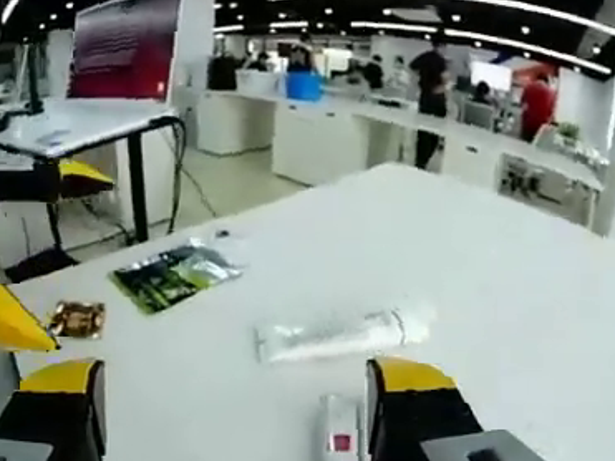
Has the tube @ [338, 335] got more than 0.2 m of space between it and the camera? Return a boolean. true
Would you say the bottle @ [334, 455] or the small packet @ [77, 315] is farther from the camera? the small packet
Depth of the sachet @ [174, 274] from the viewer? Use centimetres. 43.9 cm
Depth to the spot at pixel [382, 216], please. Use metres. 0.718 m
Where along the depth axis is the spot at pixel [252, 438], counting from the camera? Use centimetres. 24.9 cm
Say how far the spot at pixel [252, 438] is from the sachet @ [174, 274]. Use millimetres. 259 mm
